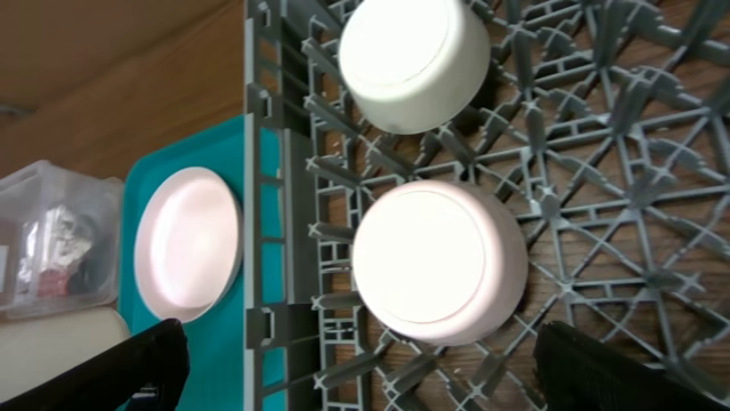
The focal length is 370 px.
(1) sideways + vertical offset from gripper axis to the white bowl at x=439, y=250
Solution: right by 46 mm, then down by 45 mm
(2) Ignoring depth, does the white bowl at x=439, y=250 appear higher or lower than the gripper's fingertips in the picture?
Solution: higher
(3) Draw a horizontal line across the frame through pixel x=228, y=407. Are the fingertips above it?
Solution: yes
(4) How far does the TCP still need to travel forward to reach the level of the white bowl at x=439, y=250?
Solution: ~117 mm
